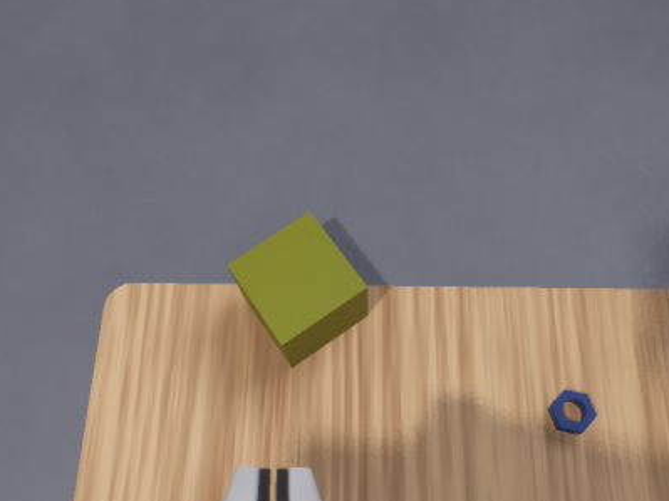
What depth would a depth sensor at the camera report for the block at (300, 289) in inches?
=> 11.8 inches.
Depth of the nut at (580, 402) from the viewer in inches?
=> 12.4 inches.
Who's farther from the camera here, the spot at (76, 471) or the spot at (165, 30)?
=> The spot at (165, 30).
What's the camera's distance to the spot at (264, 118) in inches?
=> 15.0 inches.
What's the depth of the spot at (639, 210) in this frame in inches?
=> 13.9 inches.
Depth reading at the spot at (619, 421) in inches?
=> 12.5 inches.
Guess how far the spot at (428, 299) is from the lens. I need it in inches.
=> 13.4 inches.
